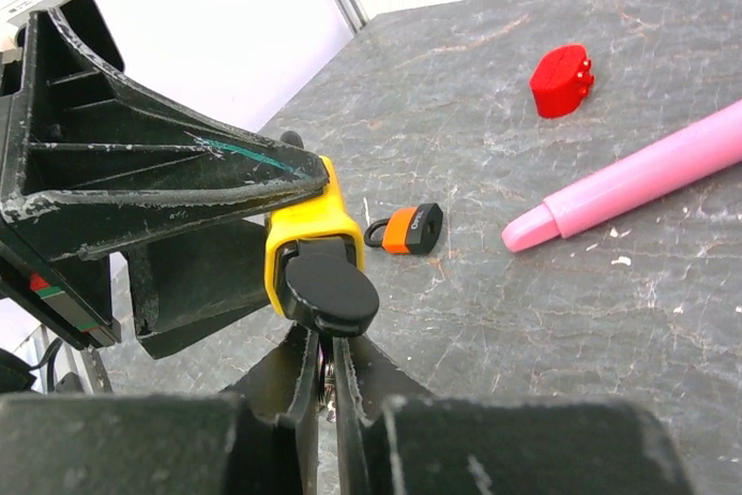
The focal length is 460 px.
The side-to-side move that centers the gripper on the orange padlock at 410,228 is 67 mm right.
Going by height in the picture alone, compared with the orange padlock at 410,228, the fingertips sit lower.
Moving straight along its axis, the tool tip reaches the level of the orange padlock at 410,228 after 183 mm.
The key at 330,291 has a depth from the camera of 113 mm.
